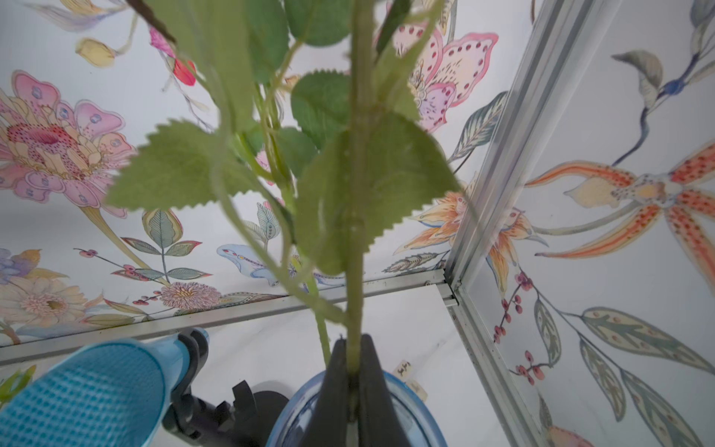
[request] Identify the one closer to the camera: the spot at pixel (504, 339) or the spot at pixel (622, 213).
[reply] The spot at pixel (622, 213).
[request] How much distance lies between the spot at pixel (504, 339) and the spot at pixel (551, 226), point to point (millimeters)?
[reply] ~196 mm.
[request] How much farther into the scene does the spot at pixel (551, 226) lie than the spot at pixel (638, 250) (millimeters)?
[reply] ~78 mm.
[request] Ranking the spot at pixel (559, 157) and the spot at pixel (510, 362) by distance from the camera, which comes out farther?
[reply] The spot at pixel (510, 362).
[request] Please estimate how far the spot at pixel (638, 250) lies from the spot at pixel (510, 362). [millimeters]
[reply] ~249 mm.
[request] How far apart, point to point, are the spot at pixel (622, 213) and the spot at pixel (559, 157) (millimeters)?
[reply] ~77 mm.
